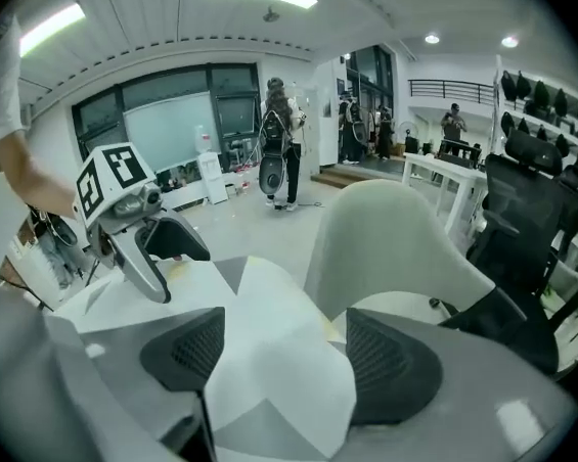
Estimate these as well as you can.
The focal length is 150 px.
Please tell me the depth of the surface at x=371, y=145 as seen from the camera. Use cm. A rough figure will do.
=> 423 cm
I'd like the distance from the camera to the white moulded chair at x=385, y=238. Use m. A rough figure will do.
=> 0.29 m
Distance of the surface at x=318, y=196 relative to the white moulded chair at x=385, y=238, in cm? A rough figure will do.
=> 214 cm
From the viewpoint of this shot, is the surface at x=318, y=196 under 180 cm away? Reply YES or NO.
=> NO
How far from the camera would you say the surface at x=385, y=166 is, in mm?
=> 3163 mm
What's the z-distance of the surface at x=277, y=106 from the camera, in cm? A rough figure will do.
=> 125 cm
